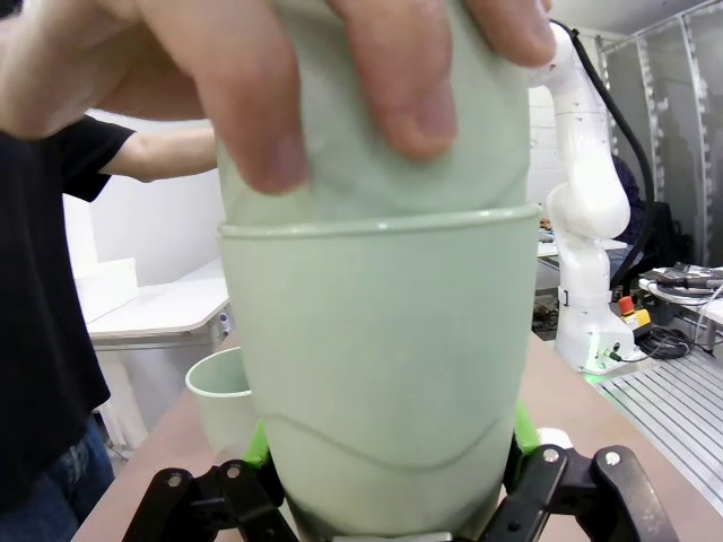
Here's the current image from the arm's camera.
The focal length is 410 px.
(1) How far is pixel (310, 50) from me, looking through this camera in meters?
Solution: 0.068 m
(2) How far is pixel (688, 334) from me, looking through this camera in meters?
Solution: 0.840 m
(3) How far is pixel (162, 262) from me, looking through this camera in meters?
Solution: 2.275 m
(4) How far is pixel (280, 220) from me, looking through this camera in meters?
Solution: 0.077 m
(5) How far is pixel (590, 481) from me, looking through this camera in meters?
Solution: 0.085 m
(6) How far is pixel (519, 178) from me, looking through this camera in meters?
Solution: 0.083 m
(7) Report the point-to-point distance between pixel (590, 481) and pixel (242, 184). Answer in meters.
Solution: 0.109 m
